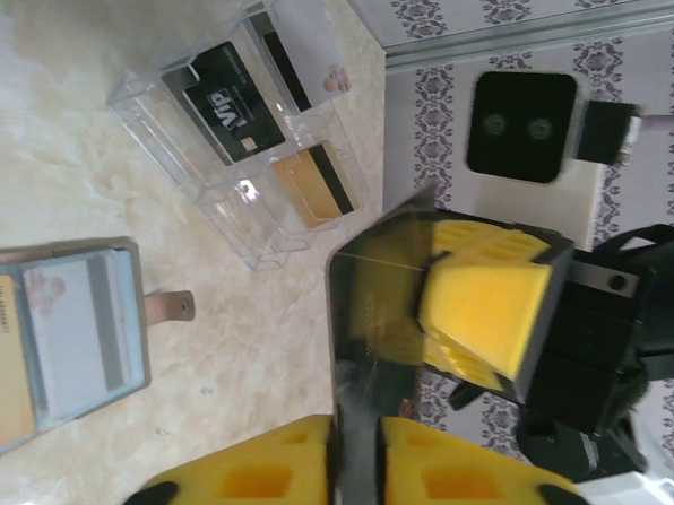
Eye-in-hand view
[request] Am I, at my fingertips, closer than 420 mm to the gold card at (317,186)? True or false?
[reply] true
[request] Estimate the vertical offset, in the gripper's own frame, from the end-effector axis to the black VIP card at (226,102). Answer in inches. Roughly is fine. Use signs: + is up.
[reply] 2
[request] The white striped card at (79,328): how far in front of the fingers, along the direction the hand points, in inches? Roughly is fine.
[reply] 6
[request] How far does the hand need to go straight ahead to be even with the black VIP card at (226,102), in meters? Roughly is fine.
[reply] 0.27
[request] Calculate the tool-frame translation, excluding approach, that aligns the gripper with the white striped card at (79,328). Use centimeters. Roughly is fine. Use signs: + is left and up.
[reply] [17, -7]
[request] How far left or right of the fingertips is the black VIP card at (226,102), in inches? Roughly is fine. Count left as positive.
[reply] 4
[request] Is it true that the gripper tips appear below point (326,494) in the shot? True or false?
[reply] false
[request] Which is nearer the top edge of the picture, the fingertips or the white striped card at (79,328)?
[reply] the white striped card at (79,328)
